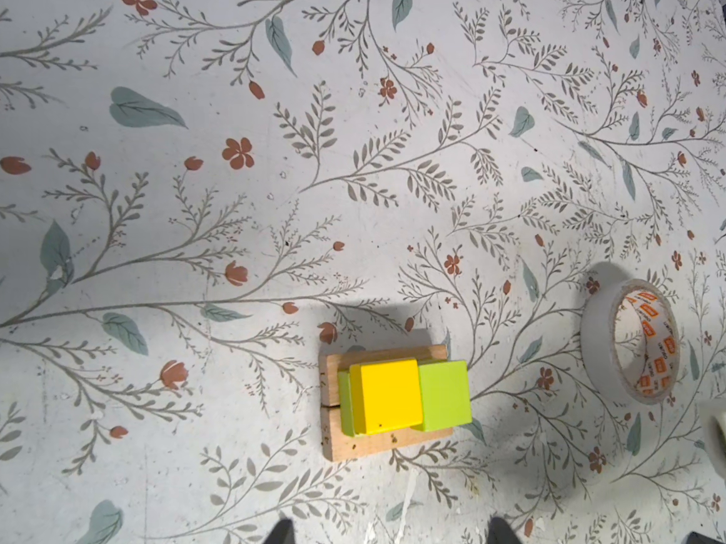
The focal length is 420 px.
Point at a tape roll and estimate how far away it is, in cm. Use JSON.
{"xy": [628, 324], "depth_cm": 35.9}
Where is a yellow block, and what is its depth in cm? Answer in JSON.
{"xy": [386, 392], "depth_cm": 19.7}
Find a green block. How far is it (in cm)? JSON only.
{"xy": [445, 376], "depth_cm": 21.3}
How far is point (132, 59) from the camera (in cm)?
20.5
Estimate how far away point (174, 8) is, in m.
0.217
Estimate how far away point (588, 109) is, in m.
0.370
